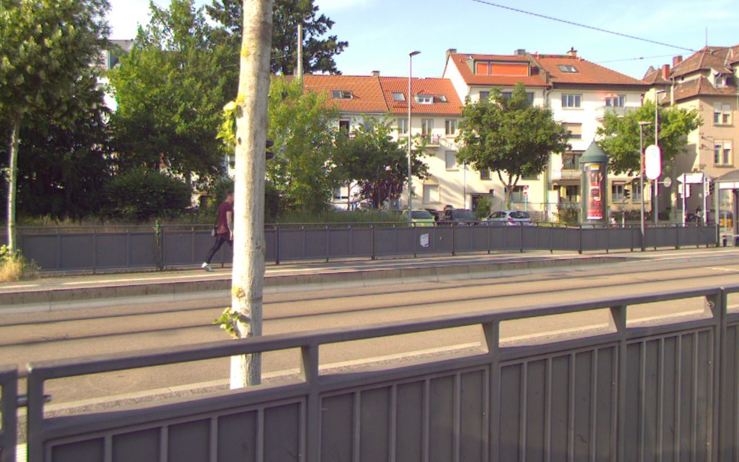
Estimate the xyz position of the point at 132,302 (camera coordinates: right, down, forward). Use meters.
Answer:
(-3.90, 1.14, 9.83)

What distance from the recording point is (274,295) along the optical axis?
35.7 feet

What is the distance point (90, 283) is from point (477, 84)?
53.4 meters

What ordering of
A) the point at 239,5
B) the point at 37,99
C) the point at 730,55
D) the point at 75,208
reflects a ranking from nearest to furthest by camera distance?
the point at 239,5, the point at 37,99, the point at 75,208, the point at 730,55

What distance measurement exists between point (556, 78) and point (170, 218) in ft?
155

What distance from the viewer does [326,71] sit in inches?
2383

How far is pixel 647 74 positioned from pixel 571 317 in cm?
6739

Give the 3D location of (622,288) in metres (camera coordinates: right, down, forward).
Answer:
(4.70, 1.03, 12.07)

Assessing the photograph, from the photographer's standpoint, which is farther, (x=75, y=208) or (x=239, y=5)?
(x=75, y=208)

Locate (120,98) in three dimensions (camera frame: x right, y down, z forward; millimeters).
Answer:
(-12316, -6301, 29041)

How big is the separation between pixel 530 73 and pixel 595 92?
6554 mm

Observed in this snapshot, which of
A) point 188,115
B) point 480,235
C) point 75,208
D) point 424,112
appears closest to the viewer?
point 480,235

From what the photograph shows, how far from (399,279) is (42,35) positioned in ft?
27.2

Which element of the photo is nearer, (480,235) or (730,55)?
(480,235)

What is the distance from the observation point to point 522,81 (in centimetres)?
5964

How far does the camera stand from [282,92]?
99.6 feet

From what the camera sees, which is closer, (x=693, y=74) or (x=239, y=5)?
(x=239, y=5)

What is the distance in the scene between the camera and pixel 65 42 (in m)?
11.1

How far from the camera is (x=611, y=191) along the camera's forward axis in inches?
2383

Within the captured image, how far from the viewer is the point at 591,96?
61395 mm

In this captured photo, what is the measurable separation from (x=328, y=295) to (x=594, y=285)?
18.0 ft

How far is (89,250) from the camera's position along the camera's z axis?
12248 mm

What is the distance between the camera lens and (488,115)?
4751 cm
